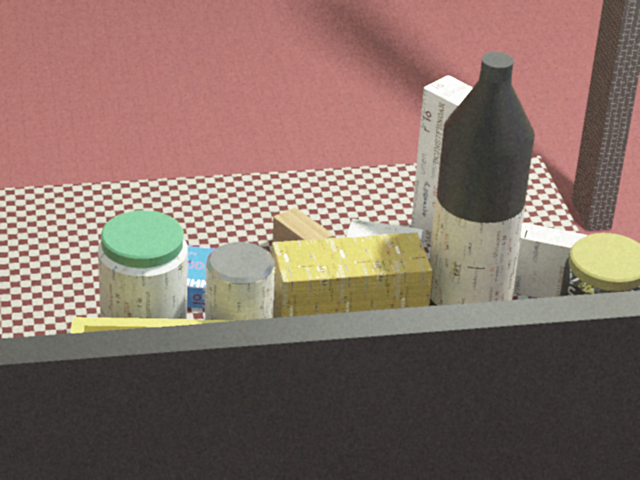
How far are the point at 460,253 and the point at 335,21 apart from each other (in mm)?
1994

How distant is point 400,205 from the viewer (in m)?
1.947

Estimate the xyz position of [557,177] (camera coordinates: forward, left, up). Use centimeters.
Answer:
(316.5, -43.9, 11.5)

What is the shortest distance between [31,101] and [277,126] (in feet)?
1.569

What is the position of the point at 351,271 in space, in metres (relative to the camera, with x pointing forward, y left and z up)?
(1.672, -0.031, -0.031)

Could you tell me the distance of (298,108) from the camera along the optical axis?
332.2cm

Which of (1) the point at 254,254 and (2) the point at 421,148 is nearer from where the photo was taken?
(1) the point at 254,254

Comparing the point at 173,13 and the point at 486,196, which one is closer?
the point at 486,196

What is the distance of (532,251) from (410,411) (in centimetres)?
93.0

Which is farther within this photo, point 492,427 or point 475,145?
point 475,145

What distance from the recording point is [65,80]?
3.367 meters

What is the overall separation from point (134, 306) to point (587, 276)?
1.445ft

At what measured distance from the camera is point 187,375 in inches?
32.85

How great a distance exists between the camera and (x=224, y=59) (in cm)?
346.3

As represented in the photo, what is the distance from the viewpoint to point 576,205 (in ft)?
10.080

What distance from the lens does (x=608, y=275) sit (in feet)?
5.464

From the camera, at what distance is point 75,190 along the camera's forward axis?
76.45 inches

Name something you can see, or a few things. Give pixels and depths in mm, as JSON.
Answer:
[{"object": "jar", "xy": [143, 267], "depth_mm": 1619}]
